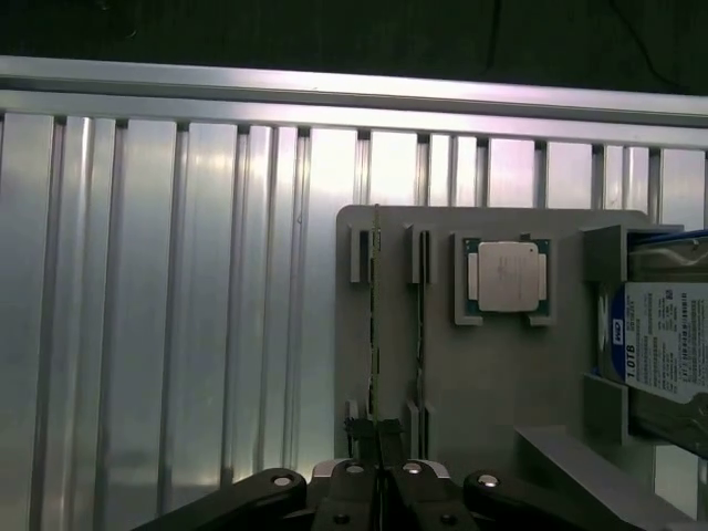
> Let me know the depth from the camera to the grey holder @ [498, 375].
about 11.0 in
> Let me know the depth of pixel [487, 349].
about 11.0 in
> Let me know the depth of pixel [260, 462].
about 11.0 in
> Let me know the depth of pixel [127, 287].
about 11.0 in
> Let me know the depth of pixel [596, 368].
about 11.0 in
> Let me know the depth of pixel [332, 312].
about 11.1 in
